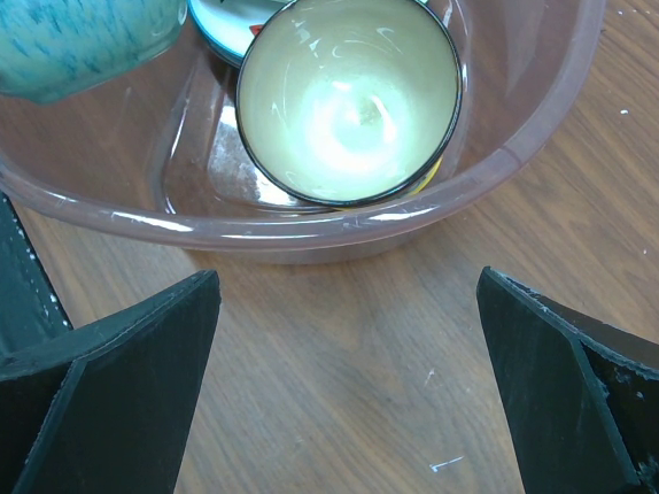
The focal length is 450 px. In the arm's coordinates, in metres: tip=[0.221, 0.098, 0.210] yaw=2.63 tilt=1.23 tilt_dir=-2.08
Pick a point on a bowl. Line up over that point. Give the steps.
Bowl: pixel (348, 98)
Going straight down, the gripper lands at: (354, 341)
Error right in the image: about -0.002 m
Error up in the image: about 0.151 m
Image right, in the arm's axes = (cos(yaw), sin(yaw)) = (cos(2.63), sin(2.63)) = (-0.872, 0.490)
Image up, in the arm's axes = (-sin(yaw), cos(yaw)) = (-0.490, -0.872)
Move = error right * image right + error up * image up = -0.002 * (-0.872, 0.490) + 0.151 * (-0.490, -0.872) = (-0.072, -0.133) m
Goal = tip + move = (0.221, 0.098) + (-0.072, -0.133) = (0.149, -0.035) m
Length of the move = sqrt((-0.072)^2 + (-0.133)^2) = 0.151 m
Lined up before the move (within 0.02 m)? 0.151 >= 0.02, so no
